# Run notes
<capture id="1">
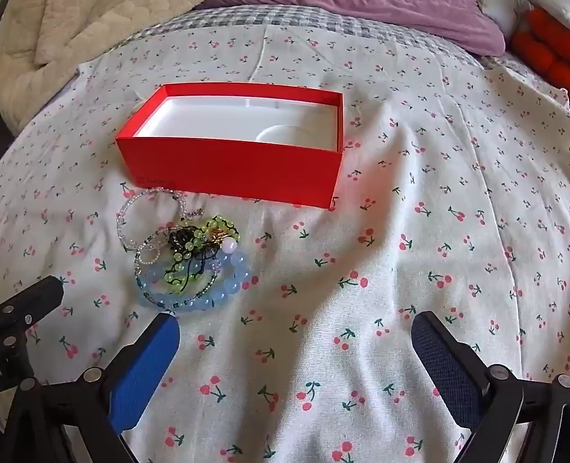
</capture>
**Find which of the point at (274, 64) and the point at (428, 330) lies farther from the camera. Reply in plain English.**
The point at (274, 64) is the farther one.

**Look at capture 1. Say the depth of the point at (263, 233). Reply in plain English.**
Roughly 0.204 metres from the viewpoint.

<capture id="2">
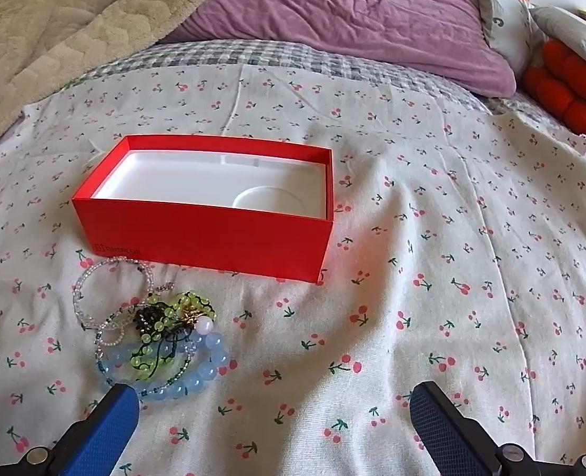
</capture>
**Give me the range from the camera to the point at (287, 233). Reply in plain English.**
The depth is 0.197 metres.

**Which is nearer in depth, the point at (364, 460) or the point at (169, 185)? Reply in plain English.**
I'd say the point at (364, 460).

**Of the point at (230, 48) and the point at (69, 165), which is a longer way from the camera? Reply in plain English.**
It would be the point at (230, 48).

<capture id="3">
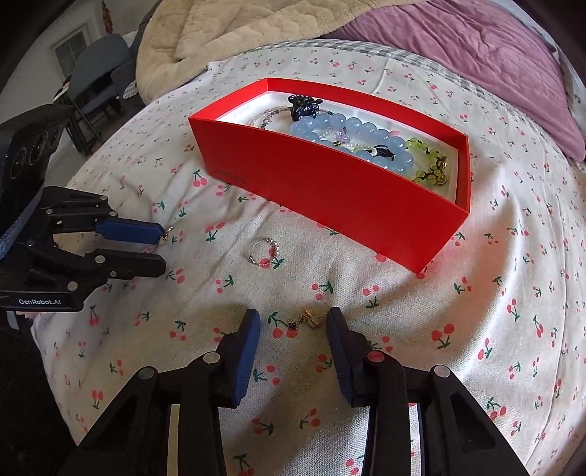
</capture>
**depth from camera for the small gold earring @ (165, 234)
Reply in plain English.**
Its depth is about 0.148 metres.

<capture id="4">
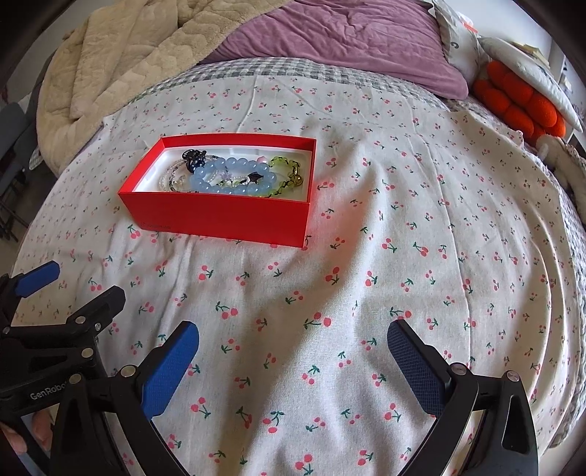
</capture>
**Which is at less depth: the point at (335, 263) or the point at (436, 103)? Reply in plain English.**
the point at (335, 263)

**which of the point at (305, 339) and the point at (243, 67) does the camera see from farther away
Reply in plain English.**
That's the point at (243, 67).

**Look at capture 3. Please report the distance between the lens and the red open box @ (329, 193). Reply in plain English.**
Estimated at 0.114 metres.

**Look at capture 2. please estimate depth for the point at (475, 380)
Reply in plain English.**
Its depth is about 0.174 metres.

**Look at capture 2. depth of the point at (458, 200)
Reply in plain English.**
Its depth is about 0.308 metres.

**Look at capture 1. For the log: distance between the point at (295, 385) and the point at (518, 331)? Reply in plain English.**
They're about 0.178 metres apart.

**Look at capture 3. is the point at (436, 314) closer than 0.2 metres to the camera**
yes

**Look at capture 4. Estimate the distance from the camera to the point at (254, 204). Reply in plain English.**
The point at (254, 204) sits about 0.158 metres away.

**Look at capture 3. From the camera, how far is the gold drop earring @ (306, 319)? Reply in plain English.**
That's 0.114 metres.

